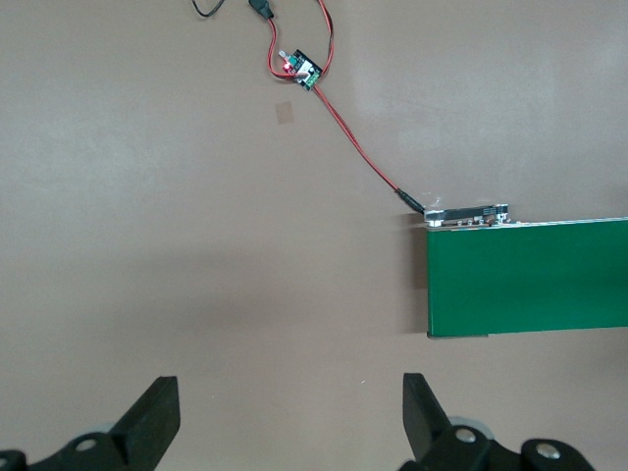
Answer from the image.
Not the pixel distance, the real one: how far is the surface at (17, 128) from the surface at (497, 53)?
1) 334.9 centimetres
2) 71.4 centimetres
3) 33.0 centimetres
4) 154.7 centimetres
2) 71.4 centimetres

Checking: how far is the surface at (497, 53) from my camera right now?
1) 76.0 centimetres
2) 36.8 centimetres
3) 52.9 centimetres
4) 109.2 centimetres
3) 52.9 centimetres

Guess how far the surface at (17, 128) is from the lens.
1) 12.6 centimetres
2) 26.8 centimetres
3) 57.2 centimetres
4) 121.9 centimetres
3) 57.2 centimetres

